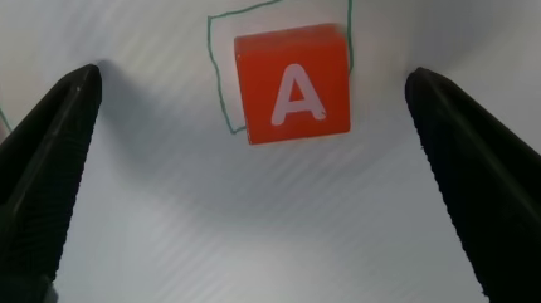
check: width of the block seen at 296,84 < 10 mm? Nope
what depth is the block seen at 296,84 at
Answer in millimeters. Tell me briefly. 111 mm, roughly.
